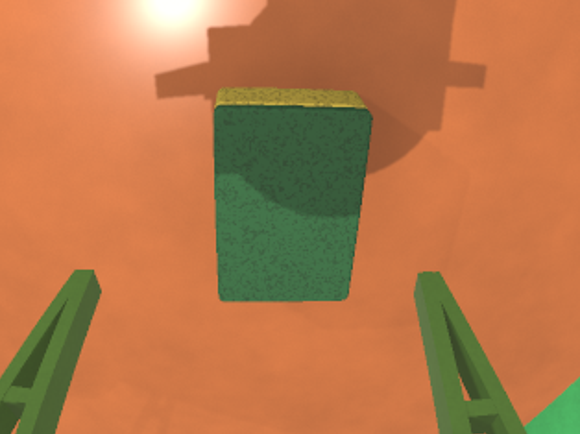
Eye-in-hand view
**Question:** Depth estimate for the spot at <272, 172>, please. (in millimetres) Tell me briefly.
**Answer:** The camera depth at the spot at <272, 172> is 183 mm.

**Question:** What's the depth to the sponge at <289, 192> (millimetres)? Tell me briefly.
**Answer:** The camera depth at the sponge at <289, 192> is 188 mm.

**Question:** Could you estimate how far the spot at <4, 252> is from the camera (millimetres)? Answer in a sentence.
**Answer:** Relative to the camera, the spot at <4, 252> sits at a depth of 224 mm.

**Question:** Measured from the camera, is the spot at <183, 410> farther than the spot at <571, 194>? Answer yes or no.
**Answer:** Yes.

